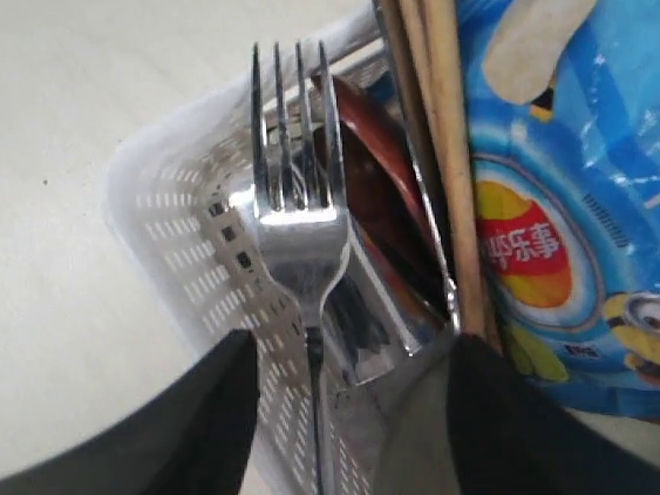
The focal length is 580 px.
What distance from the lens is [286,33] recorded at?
0.743 feet

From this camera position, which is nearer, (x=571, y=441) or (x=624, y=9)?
(x=571, y=441)

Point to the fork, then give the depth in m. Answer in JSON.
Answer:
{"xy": [299, 229], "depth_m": 0.133}

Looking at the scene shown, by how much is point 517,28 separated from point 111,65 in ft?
0.53

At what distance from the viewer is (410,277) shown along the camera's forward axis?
0.18 m

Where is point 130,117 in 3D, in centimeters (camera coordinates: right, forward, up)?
(-7.8, 22.8, 5.1)

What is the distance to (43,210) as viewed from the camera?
0.23 metres

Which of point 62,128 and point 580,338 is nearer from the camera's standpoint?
point 580,338

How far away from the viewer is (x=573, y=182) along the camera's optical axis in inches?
4.98

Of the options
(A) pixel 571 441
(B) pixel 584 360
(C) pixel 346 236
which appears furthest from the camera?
(B) pixel 584 360

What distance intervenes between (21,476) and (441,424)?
198 millimetres

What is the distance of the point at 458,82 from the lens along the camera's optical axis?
14.2 cm

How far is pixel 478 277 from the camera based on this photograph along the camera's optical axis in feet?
0.55

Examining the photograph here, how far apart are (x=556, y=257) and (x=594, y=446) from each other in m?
0.07

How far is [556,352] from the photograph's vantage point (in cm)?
16.6

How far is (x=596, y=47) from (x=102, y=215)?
7.36 inches

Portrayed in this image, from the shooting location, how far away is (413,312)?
187 mm

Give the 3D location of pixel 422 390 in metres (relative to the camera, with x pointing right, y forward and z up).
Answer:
(0.038, 0.240, -0.059)
